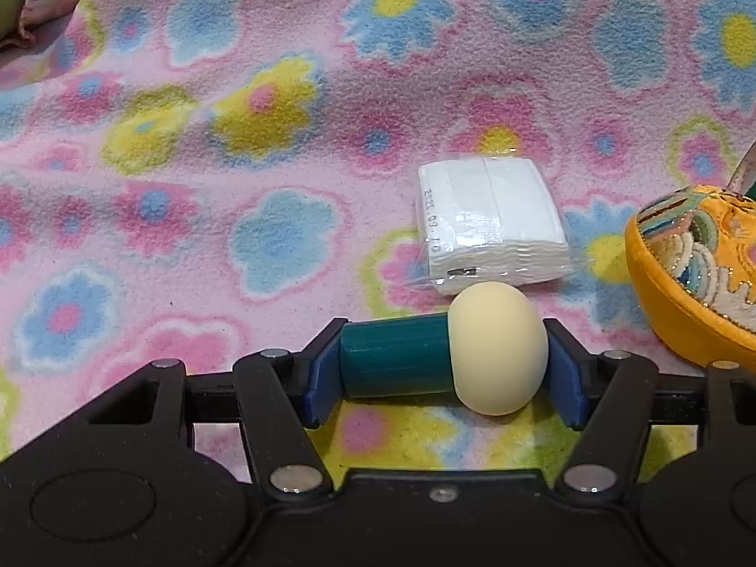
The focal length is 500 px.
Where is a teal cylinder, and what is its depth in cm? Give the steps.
Position in the image: (387, 357)
Endpoints: (391, 319), (398, 396)
Size in pixels = √((398 − 391)² + (396 − 319)²) = 77 px
Real size ≈ 2.1 cm
Distance = focal length × real size ÷ size in pixels = 500 × 2.1 ÷ 77 = 13.6 cm
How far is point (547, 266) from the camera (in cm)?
17.1
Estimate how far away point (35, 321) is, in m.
0.143
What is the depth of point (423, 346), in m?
0.126
